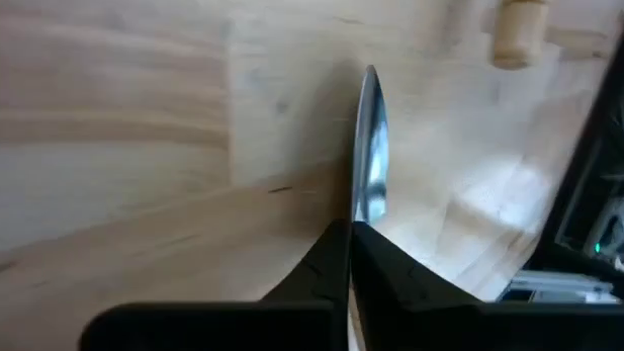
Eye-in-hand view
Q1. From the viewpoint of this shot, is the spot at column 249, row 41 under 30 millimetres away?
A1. no

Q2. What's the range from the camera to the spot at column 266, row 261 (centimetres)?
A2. 9.0 centimetres

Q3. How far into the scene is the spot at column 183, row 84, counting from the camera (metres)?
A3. 0.066 metres

